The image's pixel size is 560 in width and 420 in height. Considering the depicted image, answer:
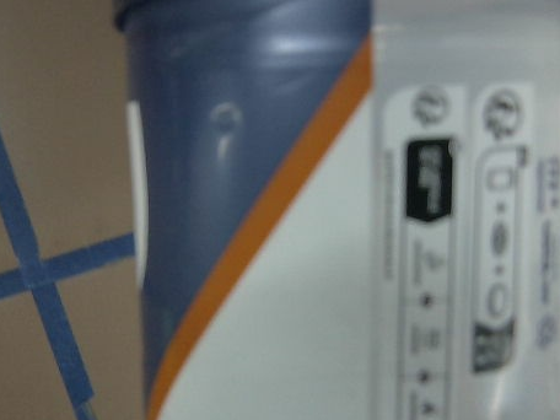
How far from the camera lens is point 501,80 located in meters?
0.08

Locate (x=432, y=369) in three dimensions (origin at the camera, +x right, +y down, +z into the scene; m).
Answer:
(0.022, 0.023, 0.081)

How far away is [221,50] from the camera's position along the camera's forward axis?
0.253ft

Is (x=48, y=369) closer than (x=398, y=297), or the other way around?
(x=398, y=297)

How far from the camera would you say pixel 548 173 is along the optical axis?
0.09 metres

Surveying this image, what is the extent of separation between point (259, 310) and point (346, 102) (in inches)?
1.20

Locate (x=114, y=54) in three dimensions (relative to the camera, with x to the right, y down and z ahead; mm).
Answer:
(-66, -62, 227)

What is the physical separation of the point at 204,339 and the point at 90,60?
176mm

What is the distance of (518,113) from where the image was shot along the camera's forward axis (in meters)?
0.09

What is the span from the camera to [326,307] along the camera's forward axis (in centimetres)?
7.9

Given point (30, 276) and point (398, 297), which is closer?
point (398, 297)

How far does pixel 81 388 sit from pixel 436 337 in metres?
0.19

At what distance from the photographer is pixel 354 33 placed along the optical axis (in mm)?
74

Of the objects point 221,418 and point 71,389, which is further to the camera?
point 71,389

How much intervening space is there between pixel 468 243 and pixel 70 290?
0.19 m

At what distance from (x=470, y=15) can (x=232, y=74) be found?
0.03 meters

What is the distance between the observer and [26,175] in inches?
8.90

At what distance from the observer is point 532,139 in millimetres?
87

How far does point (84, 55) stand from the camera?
0.23 metres

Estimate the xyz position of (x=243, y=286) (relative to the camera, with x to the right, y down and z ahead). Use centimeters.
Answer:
(-0.5, 1.1, 7.9)

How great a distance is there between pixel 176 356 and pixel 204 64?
4.3 centimetres
